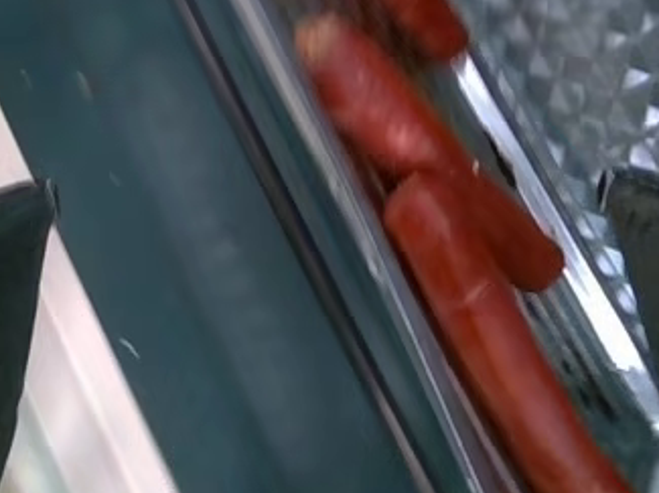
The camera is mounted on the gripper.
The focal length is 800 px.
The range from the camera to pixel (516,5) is 32.7 centimeters.
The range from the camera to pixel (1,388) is 8.1 centimeters.
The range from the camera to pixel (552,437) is 17.9 centimeters.
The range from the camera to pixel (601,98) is 32.1 centimeters.
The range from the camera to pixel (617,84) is 31.8 centimeters.
